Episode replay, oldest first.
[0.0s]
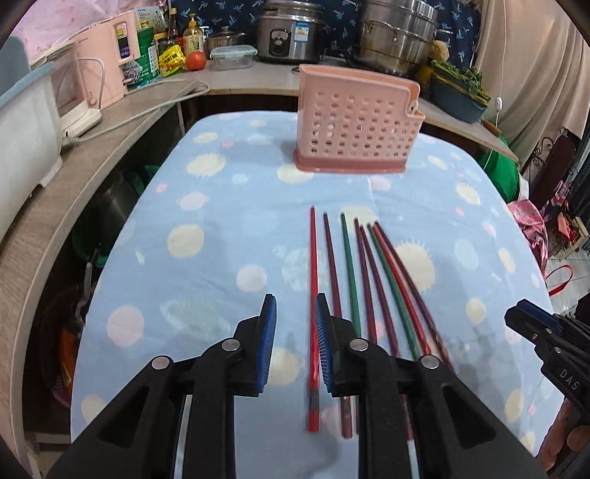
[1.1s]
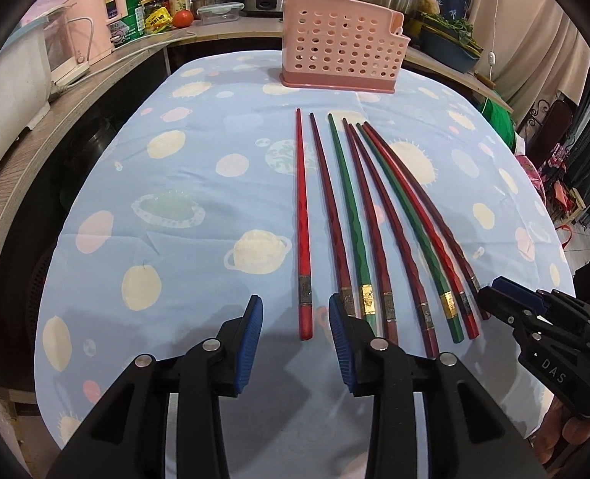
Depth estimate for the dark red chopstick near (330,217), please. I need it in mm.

Maybe 172 mm.

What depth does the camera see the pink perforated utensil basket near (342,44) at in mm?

Approximately 229 mm.

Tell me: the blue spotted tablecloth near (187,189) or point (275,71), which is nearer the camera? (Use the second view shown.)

I'd say the blue spotted tablecloth near (187,189).

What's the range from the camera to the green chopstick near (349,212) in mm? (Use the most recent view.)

It's 175 mm away.

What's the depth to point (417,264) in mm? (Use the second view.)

158 mm.

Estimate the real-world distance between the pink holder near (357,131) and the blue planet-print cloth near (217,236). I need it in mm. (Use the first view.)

It's about 220 mm.

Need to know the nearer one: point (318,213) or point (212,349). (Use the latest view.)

The closer one is point (212,349).

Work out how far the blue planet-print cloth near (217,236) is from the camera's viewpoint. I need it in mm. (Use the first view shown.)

Somewhere near 249 mm.

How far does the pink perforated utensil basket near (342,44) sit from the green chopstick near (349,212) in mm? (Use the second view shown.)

It comes to 247 mm.

